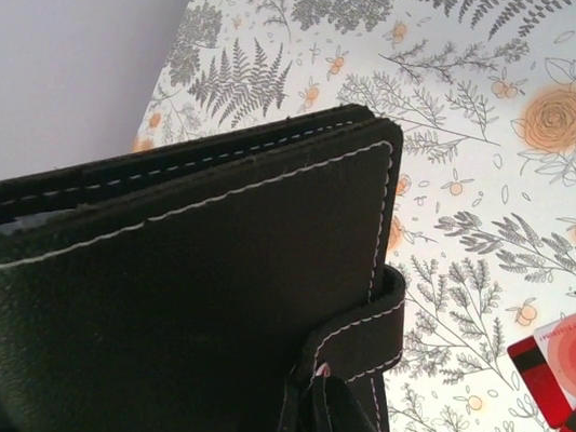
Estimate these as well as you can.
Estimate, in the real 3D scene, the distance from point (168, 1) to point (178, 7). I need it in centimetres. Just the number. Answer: 1.6
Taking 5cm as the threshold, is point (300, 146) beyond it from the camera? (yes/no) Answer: Yes
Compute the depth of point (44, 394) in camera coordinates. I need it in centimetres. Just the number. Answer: 6.3
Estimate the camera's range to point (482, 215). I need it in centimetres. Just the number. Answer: 32.0
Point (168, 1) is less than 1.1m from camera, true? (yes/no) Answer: Yes
